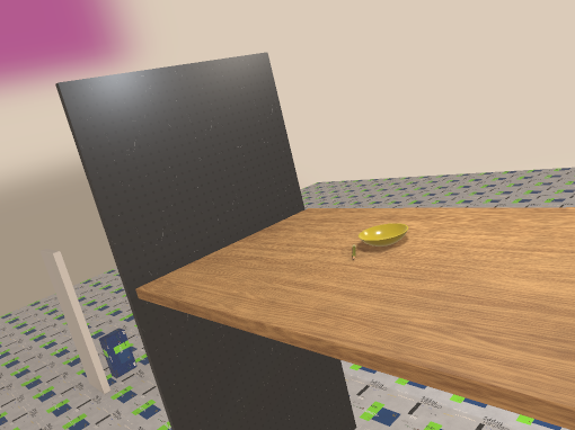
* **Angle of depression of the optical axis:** 13 deg
